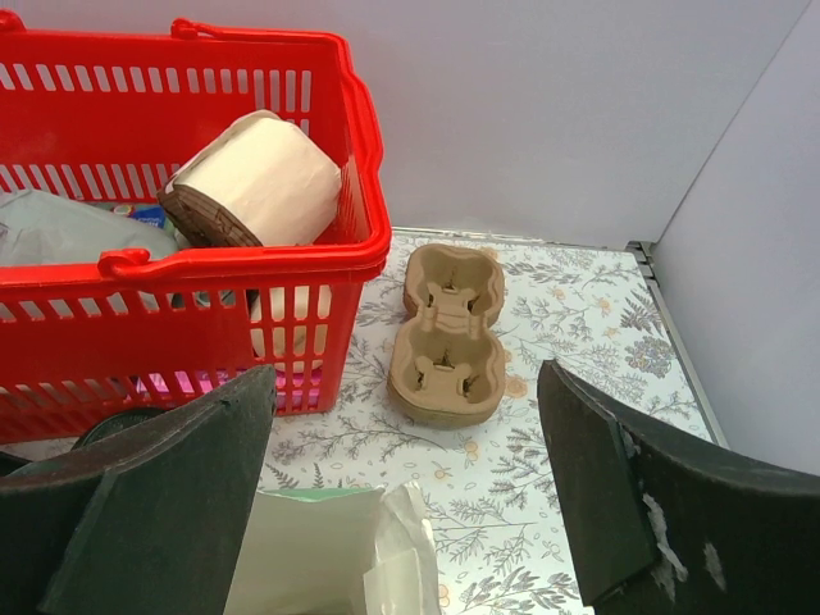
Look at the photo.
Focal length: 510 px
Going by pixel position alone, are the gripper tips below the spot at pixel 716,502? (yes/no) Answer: No.
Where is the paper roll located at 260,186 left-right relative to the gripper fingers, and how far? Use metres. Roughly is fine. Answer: Left: 0.12 metres.
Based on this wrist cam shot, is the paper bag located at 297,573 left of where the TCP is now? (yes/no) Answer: Yes.
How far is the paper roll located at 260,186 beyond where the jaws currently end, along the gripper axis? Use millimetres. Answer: 249 millimetres.
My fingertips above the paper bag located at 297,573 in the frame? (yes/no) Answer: Yes.
